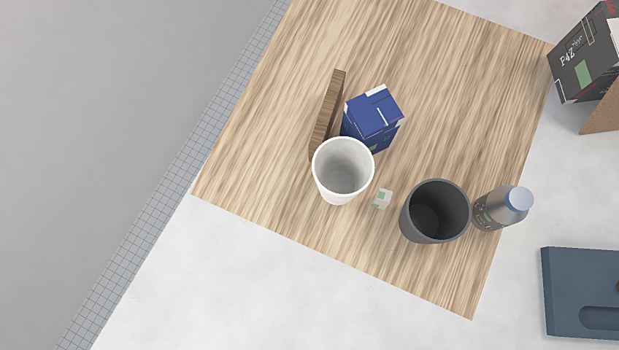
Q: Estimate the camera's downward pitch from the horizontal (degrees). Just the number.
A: 75
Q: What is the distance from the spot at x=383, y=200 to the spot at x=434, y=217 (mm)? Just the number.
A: 95
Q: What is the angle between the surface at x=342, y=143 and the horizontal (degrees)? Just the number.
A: 84
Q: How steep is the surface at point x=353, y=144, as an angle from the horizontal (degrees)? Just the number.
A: 83
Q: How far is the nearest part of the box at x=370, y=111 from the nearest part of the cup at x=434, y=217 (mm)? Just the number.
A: 79
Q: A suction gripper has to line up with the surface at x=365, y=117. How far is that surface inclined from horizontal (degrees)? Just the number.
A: 0
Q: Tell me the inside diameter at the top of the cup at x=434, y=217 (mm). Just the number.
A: 73
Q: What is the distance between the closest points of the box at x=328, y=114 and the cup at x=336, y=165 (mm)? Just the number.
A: 8
